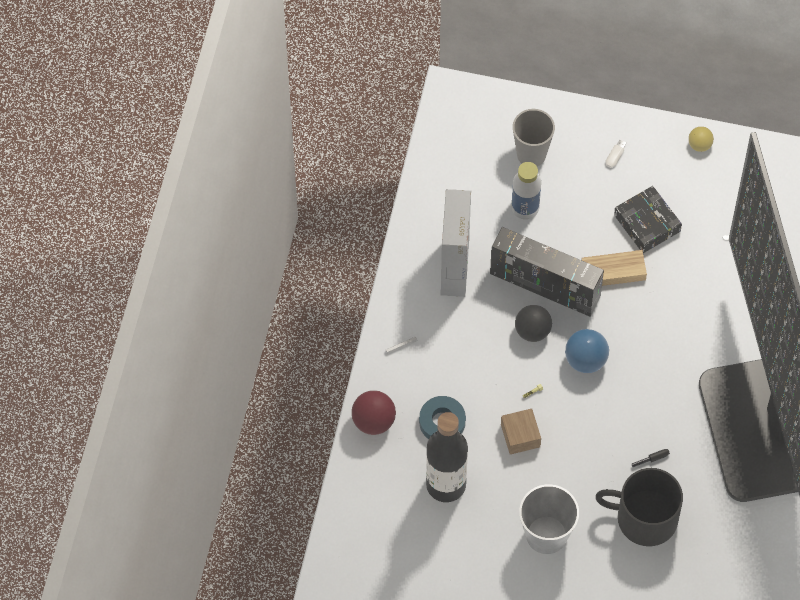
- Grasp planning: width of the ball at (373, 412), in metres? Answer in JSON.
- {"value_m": 0.06}
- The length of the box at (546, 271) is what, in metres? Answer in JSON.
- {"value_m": 0.18}
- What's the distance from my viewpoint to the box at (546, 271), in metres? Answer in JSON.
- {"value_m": 4.67}
